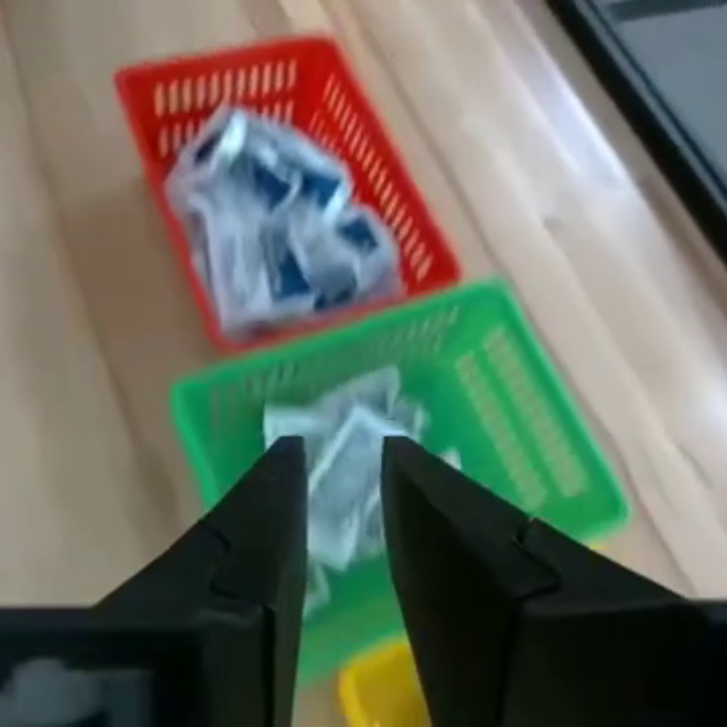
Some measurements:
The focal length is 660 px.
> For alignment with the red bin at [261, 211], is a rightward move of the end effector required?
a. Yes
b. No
b
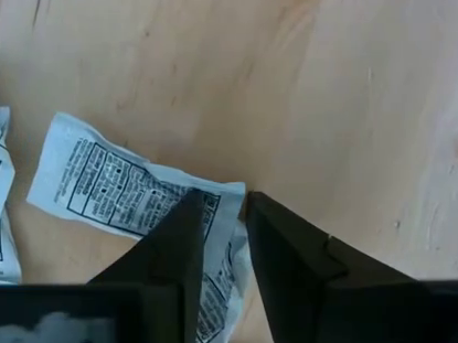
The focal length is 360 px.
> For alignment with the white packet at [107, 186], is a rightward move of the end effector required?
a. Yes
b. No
b
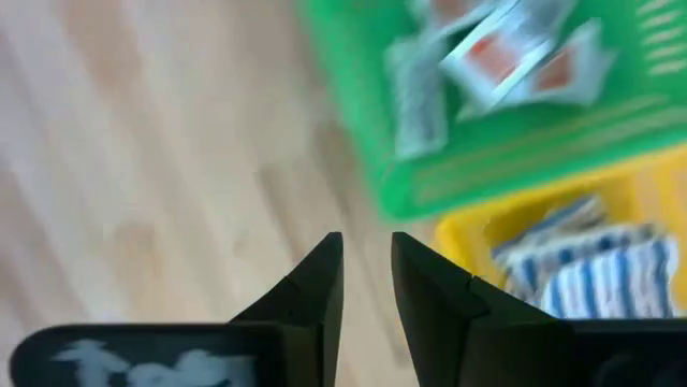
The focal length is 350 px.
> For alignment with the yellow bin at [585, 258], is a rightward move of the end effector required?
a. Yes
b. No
a
